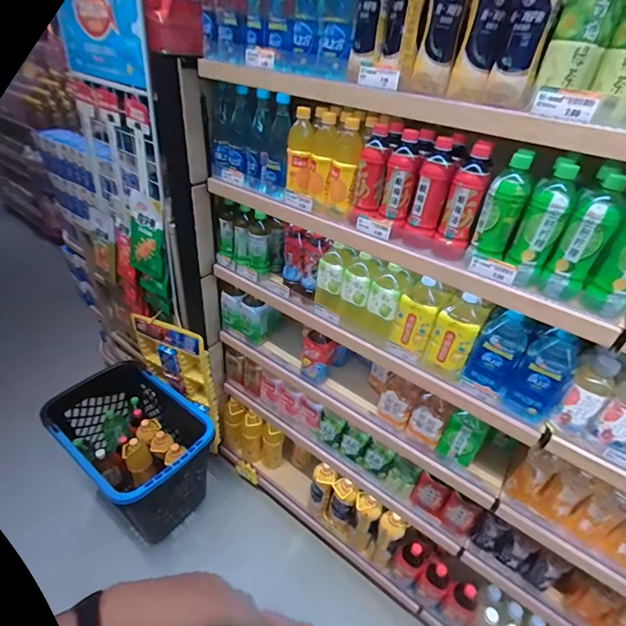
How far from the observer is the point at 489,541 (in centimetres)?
106.0

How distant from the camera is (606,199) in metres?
0.59

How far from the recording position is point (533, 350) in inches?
29.65

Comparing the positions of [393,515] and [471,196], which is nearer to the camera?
[471,196]

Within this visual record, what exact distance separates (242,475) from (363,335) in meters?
1.02

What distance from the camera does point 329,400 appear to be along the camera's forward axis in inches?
47.13

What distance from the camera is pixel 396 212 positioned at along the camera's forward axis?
31.08 inches

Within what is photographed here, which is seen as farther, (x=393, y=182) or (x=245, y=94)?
(x=245, y=94)

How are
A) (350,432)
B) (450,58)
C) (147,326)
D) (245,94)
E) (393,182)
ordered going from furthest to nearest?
(147,326), (350,432), (245,94), (393,182), (450,58)

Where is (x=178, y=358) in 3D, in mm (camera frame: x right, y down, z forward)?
(-484, 165, 1359)

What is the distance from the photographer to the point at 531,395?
76.5cm

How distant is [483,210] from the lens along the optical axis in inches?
27.32

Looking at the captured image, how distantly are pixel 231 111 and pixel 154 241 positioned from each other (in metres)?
0.44

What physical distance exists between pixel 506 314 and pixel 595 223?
8.98 inches

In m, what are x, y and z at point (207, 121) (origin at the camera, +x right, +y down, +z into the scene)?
(-0.283, -0.514, 1.013)

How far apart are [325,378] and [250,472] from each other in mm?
717

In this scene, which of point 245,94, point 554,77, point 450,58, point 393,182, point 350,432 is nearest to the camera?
point 554,77

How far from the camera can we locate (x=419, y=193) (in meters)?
0.75

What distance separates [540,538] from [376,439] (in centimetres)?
46.3

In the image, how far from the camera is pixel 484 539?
1.06 metres

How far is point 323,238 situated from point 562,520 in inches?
34.93

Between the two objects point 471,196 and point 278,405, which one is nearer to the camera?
point 471,196

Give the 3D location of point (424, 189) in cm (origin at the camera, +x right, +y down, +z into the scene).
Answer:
(21.9, -24.2, 73.8)
